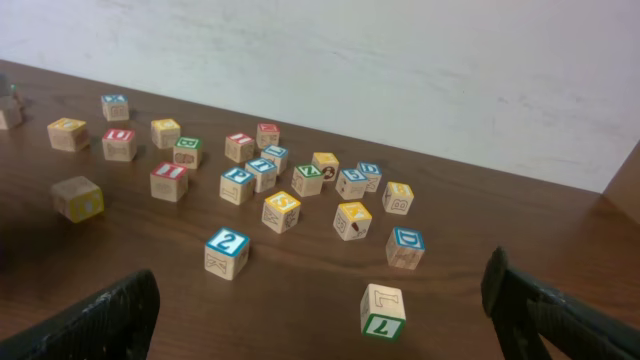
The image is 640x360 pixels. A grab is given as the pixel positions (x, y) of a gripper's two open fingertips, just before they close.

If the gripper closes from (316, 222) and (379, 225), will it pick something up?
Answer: Yes

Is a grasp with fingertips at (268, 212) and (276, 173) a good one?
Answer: No

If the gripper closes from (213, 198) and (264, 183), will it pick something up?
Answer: No

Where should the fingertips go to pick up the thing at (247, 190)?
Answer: [[218, 184], [255, 200]]

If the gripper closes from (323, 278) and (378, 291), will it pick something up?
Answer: No

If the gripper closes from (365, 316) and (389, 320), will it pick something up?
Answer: No

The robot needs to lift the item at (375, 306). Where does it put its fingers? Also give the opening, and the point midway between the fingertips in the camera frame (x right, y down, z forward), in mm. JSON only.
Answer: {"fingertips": [[348, 310], [407, 325]], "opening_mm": 53, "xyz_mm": [53, 121, 280]}

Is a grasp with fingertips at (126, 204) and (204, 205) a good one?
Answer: No

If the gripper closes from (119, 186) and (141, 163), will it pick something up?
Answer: No

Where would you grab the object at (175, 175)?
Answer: [[148, 182], [192, 194]]

